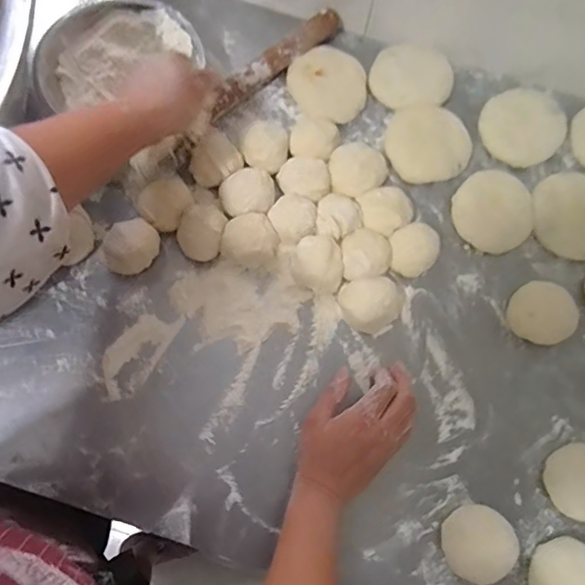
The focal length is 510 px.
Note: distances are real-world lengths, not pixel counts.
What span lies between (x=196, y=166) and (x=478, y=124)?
33.1cm

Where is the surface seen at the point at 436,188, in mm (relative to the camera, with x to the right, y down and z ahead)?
(161, -115, 583)

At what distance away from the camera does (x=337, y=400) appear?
47.2cm

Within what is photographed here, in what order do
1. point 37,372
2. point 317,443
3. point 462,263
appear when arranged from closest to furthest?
point 317,443
point 37,372
point 462,263

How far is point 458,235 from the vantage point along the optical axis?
566mm

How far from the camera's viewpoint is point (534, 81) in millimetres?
625

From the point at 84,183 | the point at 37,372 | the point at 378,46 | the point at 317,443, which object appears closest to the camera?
the point at 84,183

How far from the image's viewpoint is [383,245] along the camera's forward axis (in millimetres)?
521

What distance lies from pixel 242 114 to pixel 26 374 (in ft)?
1.217

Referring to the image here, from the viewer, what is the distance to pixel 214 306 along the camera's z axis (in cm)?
53.1

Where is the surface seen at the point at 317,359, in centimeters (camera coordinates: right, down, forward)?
(2.5, 7.0, 52.2)

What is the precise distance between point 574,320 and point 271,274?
1.028ft

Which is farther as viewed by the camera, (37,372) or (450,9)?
(450,9)

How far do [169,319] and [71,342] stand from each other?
0.333 feet

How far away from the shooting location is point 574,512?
0.468m

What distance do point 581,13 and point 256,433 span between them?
53.1 cm

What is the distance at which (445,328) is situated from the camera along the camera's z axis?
0.537m

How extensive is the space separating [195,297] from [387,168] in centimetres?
25.5

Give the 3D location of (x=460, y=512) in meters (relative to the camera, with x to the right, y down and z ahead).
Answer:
(0.158, 0.209, 0.475)

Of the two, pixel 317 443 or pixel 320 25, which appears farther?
pixel 320 25

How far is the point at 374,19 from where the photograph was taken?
0.606 m

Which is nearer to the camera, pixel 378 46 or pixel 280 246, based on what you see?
pixel 280 246

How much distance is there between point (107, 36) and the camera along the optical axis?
0.578 meters
